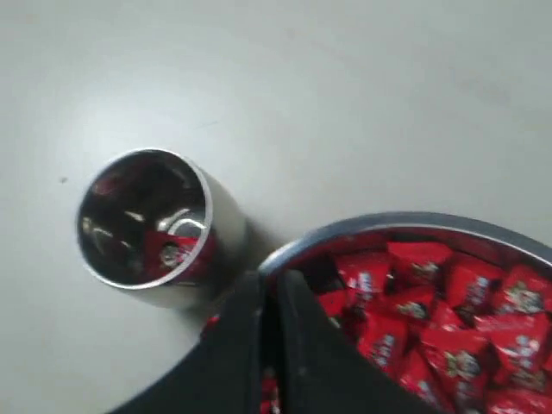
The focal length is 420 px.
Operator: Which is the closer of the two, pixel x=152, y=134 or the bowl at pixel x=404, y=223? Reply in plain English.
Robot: Comparing pixel x=152, y=134 with the bowl at pixel x=404, y=223, the nearer to the camera is the bowl at pixel x=404, y=223.
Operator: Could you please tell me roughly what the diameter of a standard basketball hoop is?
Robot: A standard basketball hoop is about 46 cm (18 inches) in diameter.
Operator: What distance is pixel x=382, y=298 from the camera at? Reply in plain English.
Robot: The camera depth at pixel x=382, y=298 is 21.7 centimeters.
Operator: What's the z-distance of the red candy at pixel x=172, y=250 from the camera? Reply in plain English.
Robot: The z-distance from the camera to the red candy at pixel x=172, y=250 is 22.9 centimeters.
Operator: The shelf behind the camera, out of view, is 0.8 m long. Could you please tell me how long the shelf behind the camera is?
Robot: 0.8 m long.
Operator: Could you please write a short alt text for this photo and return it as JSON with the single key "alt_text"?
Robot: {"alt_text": "A metal cup on a pale surface beside a round container full of small red wrapped packets, with a dark gripper in the foreground."}
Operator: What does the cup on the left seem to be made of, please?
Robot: It seems to be made of shiny metal.
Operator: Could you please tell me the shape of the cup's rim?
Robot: Round, like a circle.
